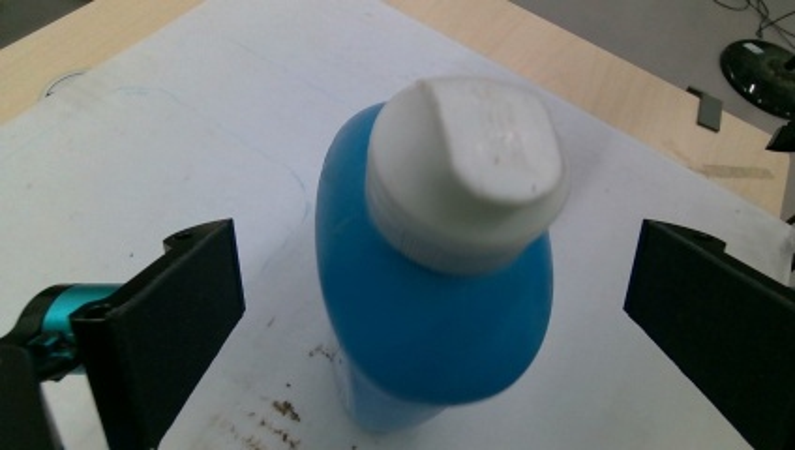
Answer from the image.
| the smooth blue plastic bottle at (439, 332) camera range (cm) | 7.3 |
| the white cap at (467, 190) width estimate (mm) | 29 |
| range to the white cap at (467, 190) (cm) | 5.2 |
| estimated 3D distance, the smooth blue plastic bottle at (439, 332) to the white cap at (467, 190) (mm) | 31 |
